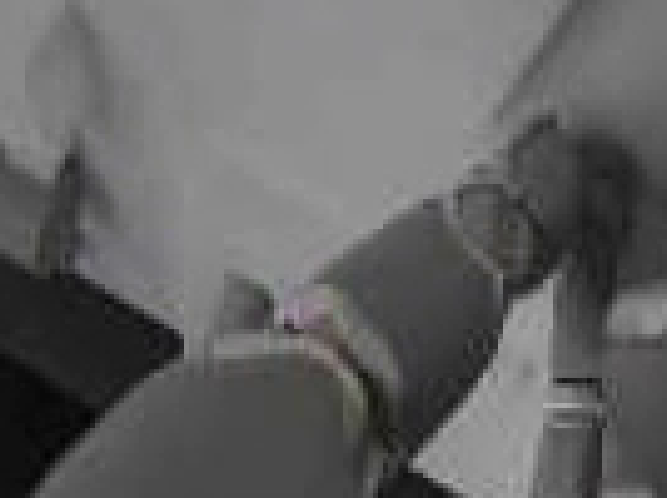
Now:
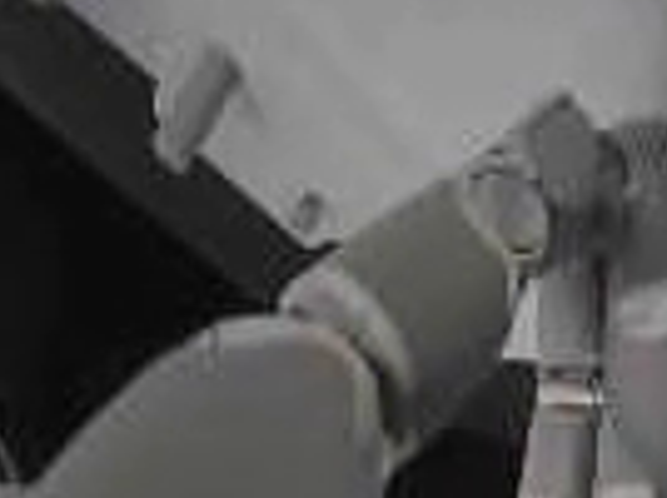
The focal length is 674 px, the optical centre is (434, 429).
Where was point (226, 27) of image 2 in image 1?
[248, 251]
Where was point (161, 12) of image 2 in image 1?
[173, 253]
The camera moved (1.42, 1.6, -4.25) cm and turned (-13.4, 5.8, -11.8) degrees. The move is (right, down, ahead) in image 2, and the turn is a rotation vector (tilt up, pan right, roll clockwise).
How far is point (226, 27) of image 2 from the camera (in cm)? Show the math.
Match in image 1: (248, 251)
Lens distortion: too large to triangulate
Estimated depth ≈ 20.8 cm
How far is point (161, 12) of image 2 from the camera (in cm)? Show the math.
Match in image 1: (173, 253)
Lens distortion: too large to triangulate
Estimated depth ≈ 24.4 cm
